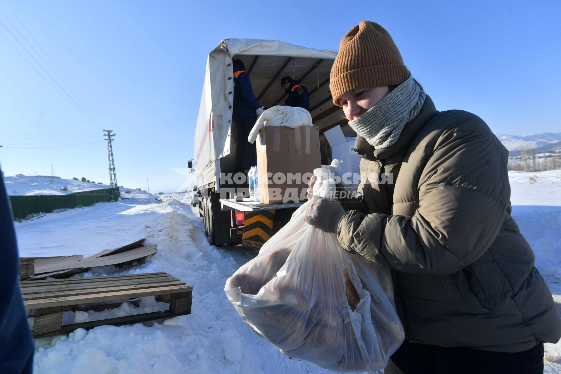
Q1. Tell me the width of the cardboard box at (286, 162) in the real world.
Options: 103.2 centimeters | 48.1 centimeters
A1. 48.1 centimeters

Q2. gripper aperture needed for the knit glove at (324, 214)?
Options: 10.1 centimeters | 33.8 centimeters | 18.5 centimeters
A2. 10.1 centimeters

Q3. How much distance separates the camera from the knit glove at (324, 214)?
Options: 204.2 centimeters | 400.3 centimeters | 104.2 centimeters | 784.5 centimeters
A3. 104.2 centimeters

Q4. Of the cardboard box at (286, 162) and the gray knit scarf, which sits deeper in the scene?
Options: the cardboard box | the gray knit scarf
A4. the cardboard box

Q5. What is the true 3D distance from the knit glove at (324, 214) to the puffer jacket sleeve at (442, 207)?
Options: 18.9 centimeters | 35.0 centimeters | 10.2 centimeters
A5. 35.0 centimeters

